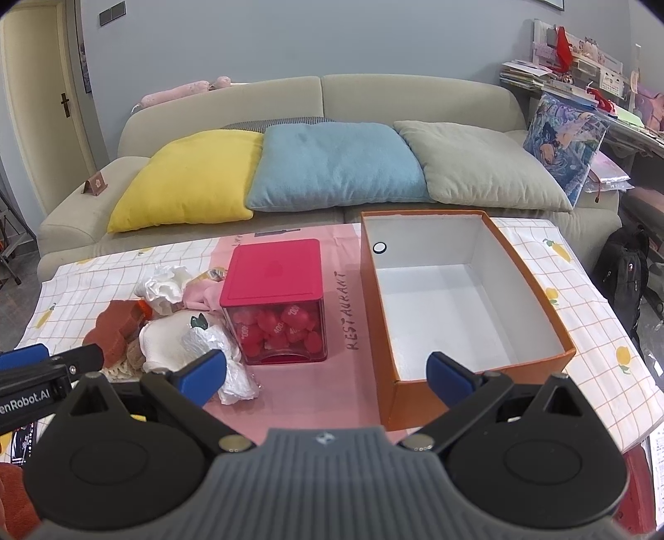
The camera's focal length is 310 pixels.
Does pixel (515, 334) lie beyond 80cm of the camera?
no
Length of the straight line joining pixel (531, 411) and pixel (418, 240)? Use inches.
About 18.4in.
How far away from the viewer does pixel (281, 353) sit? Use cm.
Looks like 39.7cm.
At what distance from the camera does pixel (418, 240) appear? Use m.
Roughly 0.504m.
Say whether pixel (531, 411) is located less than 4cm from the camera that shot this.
no
